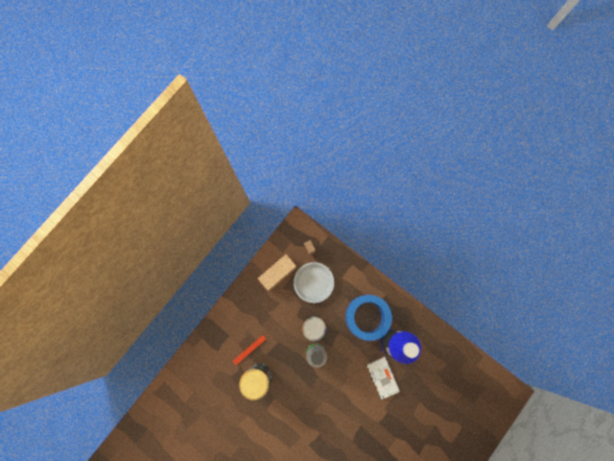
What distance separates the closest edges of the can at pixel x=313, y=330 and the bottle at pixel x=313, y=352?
approximately 1.5 cm
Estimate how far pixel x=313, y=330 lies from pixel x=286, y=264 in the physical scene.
approximately 18.8 cm
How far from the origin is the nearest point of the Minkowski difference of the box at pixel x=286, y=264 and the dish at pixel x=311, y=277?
approximately 0.8 cm
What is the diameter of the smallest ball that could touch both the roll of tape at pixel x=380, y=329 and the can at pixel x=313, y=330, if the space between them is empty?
approximately 5.8 cm
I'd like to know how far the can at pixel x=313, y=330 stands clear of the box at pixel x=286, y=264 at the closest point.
approximately 11.4 cm
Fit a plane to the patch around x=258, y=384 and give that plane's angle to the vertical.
approximately 90°
